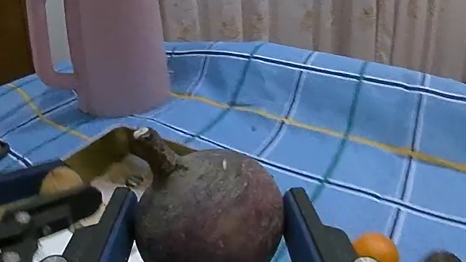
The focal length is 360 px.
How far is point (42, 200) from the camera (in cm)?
15.5
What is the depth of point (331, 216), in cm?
28.0
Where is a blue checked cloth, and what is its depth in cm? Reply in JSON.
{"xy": [406, 144], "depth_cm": 34.2}
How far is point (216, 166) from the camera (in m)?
0.105
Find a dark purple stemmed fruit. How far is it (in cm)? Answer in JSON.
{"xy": [210, 222], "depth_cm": 9.4}
